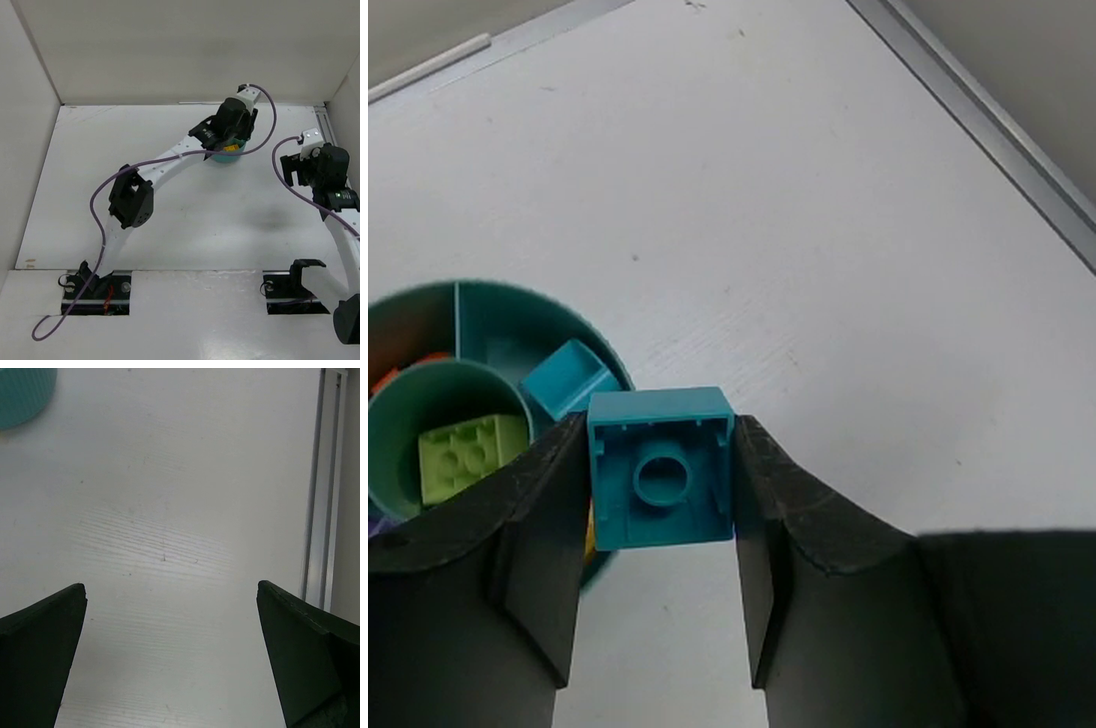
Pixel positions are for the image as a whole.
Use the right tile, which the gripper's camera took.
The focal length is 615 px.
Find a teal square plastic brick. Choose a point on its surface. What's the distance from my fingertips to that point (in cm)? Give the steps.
Where the fingertips would meet: pixel (659, 427), depth: about 14.9 cm
Teal square plastic brick: pixel (661, 474), depth: about 13.7 cm
Ahead = object depth - fingertip depth = 13.7 - 14.9 = -1.2 cm
Right of the fingertips: about 0.1 cm
Down from the fingertips: about 0.9 cm
Total distance = sqrt(ahead^2 + right^2 + down^2) = sqrt((-1.2)^2 + 0.1^2 + 0.9^2) = 1.5 cm
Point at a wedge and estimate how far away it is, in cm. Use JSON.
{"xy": [508, 324], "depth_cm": 29.7}
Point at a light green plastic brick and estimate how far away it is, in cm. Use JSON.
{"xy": [470, 455], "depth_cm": 26.1}
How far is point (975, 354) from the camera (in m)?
0.395
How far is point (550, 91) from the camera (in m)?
0.409
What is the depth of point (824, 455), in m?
0.360
